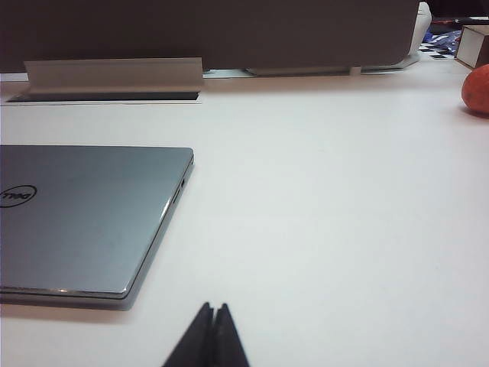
Input: Are my finger tips less than 6.1 inches off from the laptop near (x=87, y=210)?
Output: No.
